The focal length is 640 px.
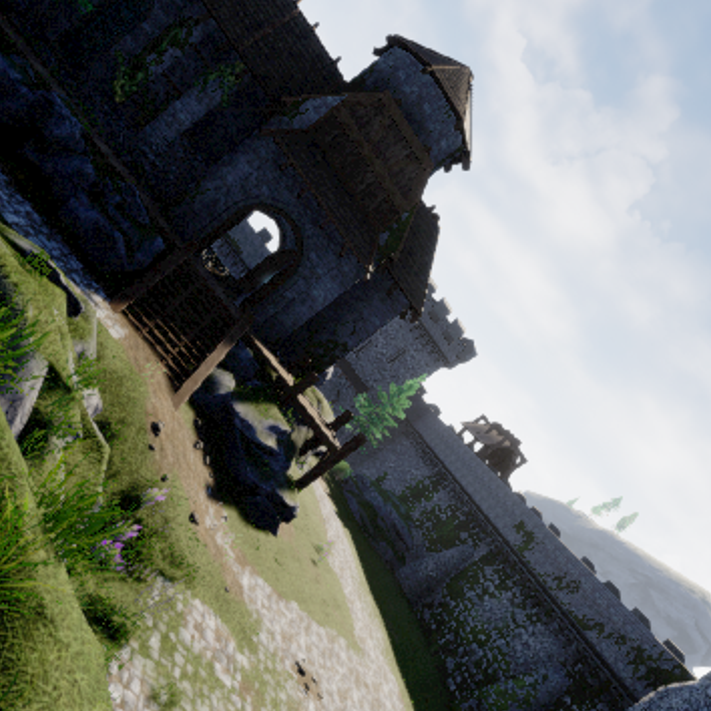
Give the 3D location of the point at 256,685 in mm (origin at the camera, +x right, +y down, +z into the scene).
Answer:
(-2337, 7724, 14180)

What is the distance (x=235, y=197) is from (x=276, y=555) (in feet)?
42.4

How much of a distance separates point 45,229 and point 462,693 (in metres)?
31.5

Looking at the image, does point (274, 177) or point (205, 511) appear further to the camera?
point (274, 177)

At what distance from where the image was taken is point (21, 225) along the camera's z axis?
50.0ft

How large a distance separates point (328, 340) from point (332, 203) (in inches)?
263

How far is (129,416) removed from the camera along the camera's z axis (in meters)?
15.3

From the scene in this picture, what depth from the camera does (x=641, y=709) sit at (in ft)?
78.9

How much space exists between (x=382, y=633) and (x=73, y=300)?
72.0 feet

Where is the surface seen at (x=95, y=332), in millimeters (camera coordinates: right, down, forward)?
(-5871, -472, 14284)

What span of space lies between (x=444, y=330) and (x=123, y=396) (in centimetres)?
4953

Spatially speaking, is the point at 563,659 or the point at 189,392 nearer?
the point at 189,392

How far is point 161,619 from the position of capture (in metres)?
12.6

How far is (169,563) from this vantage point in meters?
14.6

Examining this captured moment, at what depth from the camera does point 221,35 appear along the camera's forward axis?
1001 inches

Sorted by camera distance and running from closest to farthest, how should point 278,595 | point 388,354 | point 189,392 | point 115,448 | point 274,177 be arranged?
point 115,448 → point 189,392 → point 278,595 → point 274,177 → point 388,354

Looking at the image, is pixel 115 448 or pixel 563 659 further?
pixel 563 659

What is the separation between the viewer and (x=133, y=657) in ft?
35.8

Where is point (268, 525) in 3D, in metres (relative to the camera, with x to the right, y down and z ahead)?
(-3.19, 6.17, 22.53)

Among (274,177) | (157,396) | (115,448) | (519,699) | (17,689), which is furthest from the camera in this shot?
(519,699)

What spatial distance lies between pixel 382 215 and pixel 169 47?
10.1 m

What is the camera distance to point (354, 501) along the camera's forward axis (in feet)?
153

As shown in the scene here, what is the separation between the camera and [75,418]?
10.00 metres
